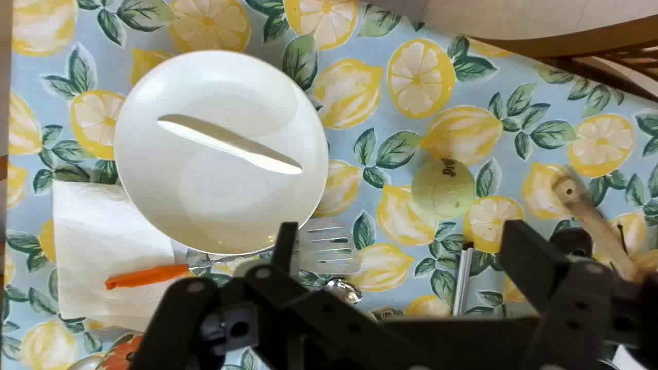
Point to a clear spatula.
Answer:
(329, 246)

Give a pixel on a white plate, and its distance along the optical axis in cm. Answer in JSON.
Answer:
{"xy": [216, 215], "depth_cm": 44.5}

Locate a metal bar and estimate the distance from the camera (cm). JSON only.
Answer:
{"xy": [462, 280], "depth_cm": 48.0}

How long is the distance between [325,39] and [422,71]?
0.109m

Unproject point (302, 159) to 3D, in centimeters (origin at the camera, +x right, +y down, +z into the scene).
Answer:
(-3.3, -3.2, 42.2)

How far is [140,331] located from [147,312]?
0.031 metres

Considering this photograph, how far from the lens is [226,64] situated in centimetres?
37.8

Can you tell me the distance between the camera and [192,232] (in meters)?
0.429

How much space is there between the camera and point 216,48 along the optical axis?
383mm

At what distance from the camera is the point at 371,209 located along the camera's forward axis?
1.488 feet

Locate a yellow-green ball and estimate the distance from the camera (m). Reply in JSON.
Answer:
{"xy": [442, 188], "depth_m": 0.412}

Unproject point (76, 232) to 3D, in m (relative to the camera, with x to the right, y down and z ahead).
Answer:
(-0.301, 0.052, 0.444)

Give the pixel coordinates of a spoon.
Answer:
[343,290]

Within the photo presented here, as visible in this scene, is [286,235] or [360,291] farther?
[360,291]

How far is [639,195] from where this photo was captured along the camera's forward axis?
1.487ft

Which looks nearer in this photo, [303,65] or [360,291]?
[303,65]

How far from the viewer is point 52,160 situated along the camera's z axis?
0.419m

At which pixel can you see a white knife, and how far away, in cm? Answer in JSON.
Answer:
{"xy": [231, 146], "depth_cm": 41.3}

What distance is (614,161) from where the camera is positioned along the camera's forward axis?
438 mm

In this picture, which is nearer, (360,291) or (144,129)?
(144,129)

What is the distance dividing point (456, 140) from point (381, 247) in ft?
0.520

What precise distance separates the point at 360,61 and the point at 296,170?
136 millimetres

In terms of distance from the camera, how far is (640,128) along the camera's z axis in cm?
42.6
